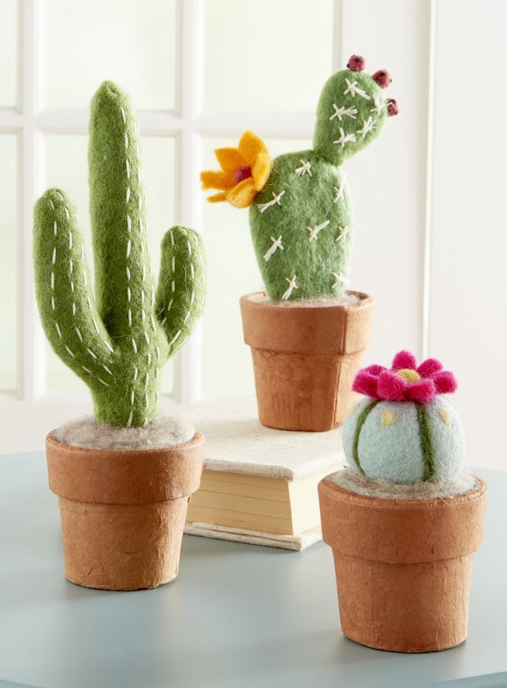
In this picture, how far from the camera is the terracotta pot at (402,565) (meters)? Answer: 0.784
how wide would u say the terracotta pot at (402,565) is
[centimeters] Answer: 7.8
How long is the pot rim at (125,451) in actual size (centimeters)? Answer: 8.6
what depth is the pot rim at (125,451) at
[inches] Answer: 33.5
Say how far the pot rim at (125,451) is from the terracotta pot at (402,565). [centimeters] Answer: 16.7
